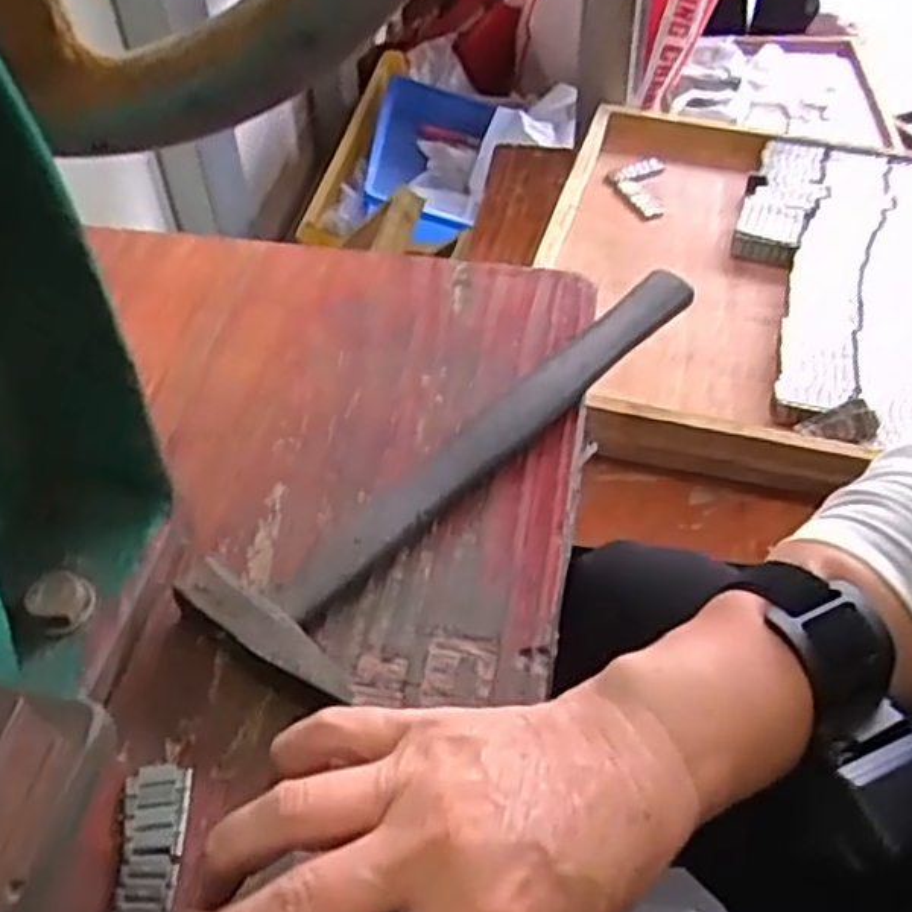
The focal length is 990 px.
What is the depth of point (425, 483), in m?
0.398
